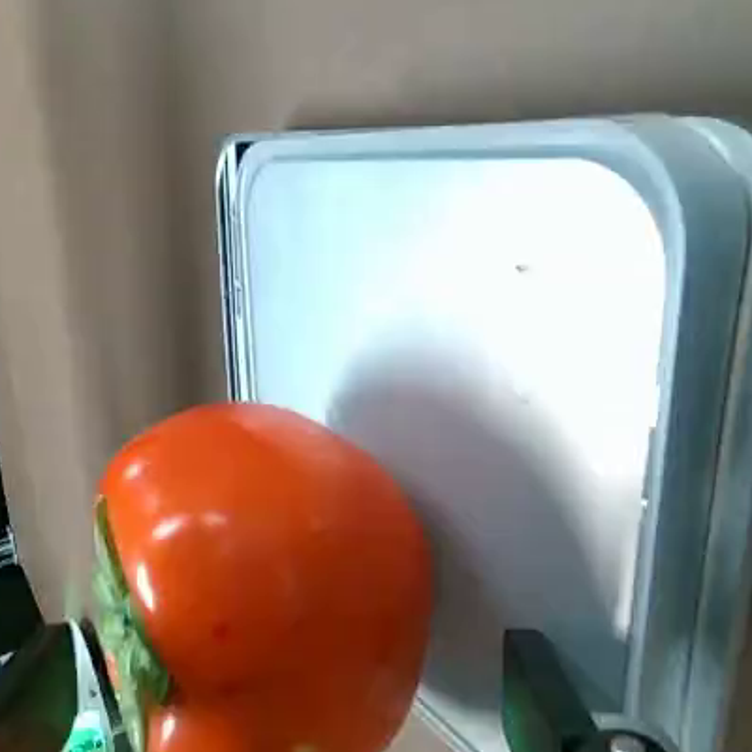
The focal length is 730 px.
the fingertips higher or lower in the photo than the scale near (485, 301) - lower
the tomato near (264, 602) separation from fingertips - 2.3 centimeters
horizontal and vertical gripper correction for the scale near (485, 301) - 3.8 centimeters right, then 7.0 centimeters up
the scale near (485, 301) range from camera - 14.2 centimeters
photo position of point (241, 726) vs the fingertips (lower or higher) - lower
